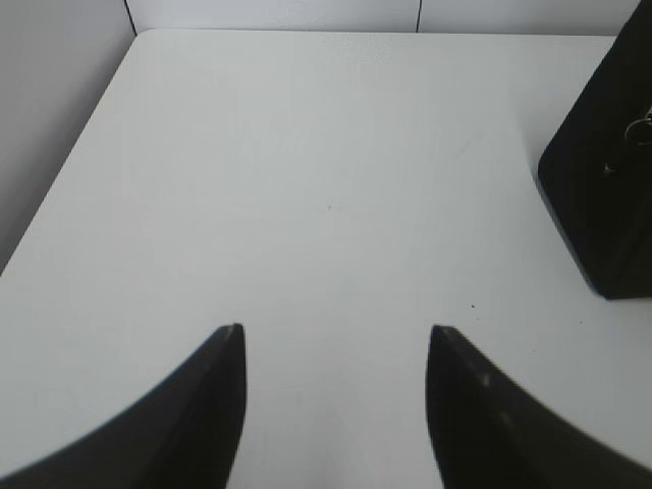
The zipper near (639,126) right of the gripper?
yep

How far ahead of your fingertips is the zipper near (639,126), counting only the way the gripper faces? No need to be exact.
0.26 m

